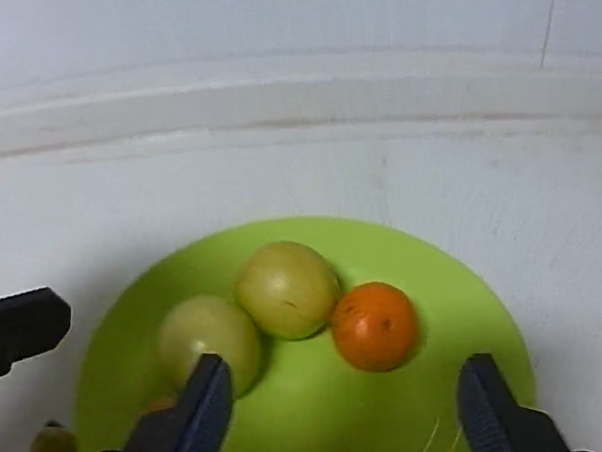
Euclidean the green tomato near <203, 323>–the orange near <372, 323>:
0.076 metres
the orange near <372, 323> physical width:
0.040 metres
